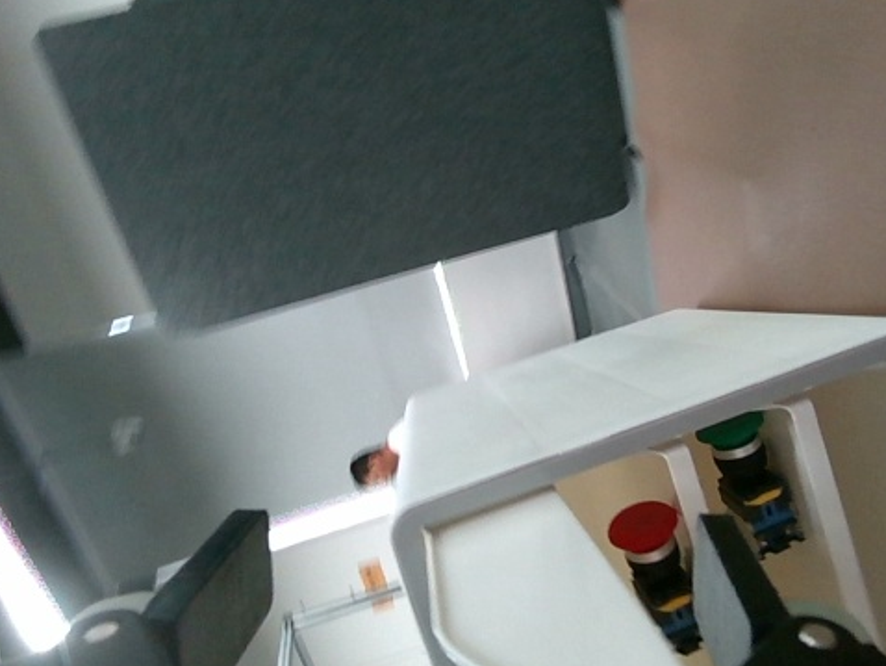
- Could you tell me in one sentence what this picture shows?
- A tilted view from a gripper shows a white tray or box holding push-button switches, with a large dark panel above and a person partly visible in the background of a room.
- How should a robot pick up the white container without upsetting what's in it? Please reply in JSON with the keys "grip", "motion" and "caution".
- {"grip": "hold it firmly by a wall or rim", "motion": "lift slowly and keep it level", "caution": "avoid knocking or spilling the loose parts inside"}
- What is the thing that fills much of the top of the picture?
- It's a large, flat, dark grey panel with a slightly textured surface.
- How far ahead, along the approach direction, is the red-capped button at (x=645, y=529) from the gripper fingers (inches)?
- Roughly 8.1in.
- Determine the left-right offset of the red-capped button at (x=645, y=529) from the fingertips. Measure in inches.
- 2.9in right.
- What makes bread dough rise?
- Gas produced by yeast
